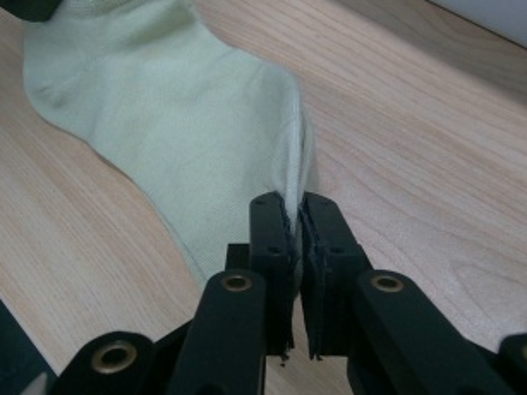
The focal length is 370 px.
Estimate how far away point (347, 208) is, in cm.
15.2
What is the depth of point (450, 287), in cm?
13.6
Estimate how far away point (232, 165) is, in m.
0.160
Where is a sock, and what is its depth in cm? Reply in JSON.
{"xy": [177, 103], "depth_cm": 17.6}
